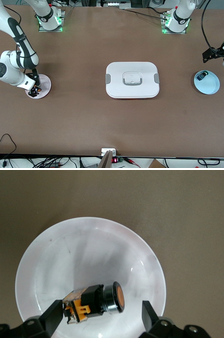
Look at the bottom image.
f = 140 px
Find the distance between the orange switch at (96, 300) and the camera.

Approximately 15cm.

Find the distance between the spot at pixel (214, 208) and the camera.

Approximately 17cm.

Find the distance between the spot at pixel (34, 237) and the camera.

Approximately 18cm.

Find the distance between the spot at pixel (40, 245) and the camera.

Approximately 17cm.

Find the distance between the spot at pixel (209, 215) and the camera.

Approximately 17cm.

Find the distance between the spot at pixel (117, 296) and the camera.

Approximately 15cm.

